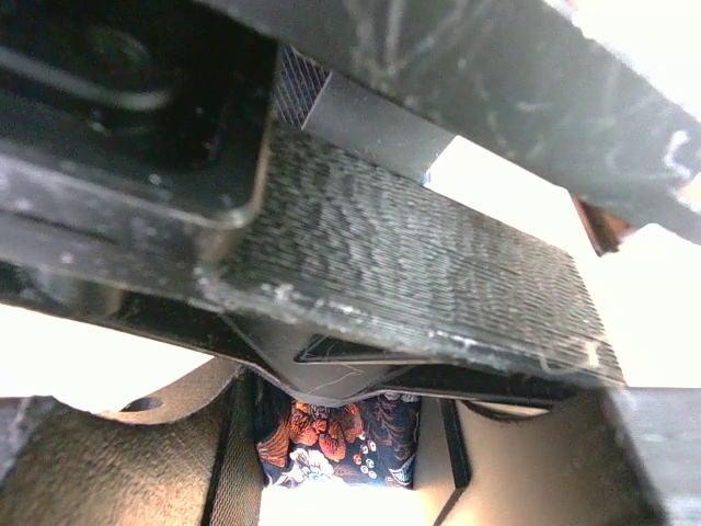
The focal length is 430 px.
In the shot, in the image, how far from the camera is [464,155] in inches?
5.40

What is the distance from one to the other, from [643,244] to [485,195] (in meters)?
0.060

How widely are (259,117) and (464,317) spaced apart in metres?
0.029

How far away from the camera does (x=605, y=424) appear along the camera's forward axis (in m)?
0.033

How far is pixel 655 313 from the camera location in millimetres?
156

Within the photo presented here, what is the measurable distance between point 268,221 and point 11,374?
161 mm

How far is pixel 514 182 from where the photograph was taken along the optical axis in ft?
0.460

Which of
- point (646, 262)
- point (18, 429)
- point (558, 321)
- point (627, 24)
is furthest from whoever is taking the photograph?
point (646, 262)

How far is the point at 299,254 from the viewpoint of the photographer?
0.133 ft

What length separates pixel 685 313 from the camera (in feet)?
0.514

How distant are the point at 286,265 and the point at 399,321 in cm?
1.2

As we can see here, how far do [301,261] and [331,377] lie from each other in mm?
56

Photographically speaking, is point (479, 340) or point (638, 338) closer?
point (479, 340)

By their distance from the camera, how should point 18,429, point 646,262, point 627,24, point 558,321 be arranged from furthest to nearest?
point 646,262 → point 627,24 → point 558,321 → point 18,429

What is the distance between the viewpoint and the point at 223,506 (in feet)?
0.223

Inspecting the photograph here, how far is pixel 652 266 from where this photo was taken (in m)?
0.151

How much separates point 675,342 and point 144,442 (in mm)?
185

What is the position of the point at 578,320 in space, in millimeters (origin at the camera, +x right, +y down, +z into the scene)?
(31, 8, 59)

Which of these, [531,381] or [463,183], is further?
[463,183]

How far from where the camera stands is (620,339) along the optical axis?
0.158 metres

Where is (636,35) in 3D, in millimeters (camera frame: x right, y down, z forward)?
(87, -70, 130)

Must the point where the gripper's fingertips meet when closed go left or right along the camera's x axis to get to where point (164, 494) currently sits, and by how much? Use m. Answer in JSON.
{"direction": "left", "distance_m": 0.018}

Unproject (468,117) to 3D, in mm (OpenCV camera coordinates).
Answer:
(9, -11, 33)

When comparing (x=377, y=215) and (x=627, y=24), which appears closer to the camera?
(x=377, y=215)

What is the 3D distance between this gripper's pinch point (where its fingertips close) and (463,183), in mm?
61

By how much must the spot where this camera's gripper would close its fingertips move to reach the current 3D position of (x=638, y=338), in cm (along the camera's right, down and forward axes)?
(11.0, 0.9, 0.9)
